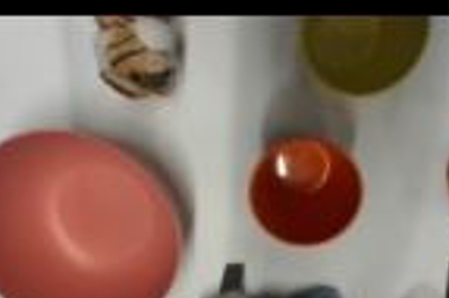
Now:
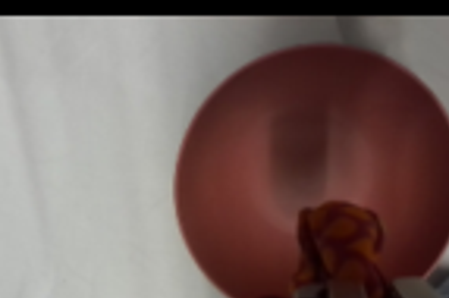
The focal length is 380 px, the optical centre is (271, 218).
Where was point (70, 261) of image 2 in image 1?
out of view
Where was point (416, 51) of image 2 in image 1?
[184, 125]
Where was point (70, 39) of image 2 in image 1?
out of view
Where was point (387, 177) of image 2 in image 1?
[163, 219]
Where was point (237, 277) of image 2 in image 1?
[24, 287]
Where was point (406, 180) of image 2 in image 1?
[170, 225]
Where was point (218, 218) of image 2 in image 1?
[17, 238]
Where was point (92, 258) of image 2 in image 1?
out of view
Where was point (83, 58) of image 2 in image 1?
out of view
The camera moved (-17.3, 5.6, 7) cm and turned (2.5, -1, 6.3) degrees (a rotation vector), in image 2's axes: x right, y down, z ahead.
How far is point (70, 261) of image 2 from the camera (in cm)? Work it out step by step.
Match in image 1: out of view, so can't triangulate
Estimated depth ≈ 30.6 cm
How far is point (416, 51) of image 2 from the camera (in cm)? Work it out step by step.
Match in image 1: (184, 125)
Lens distortion: small
With the camera's turn undone = (184, 125) rotated by (-2.5, 1, -6.3) degrees = (183, 152)
Disparity in x = 183 - 416 = -233 px
Pixels from centre = 183 - 271 = -88 px
Depth = (focal length * move right - pixels from centre * move ahead) / disparity = (380 * (-17.3) - (-88) * 7) / (-233) = (-6574 - (-616)) / (-233) = -5958 / (-233) = 25.6 cm
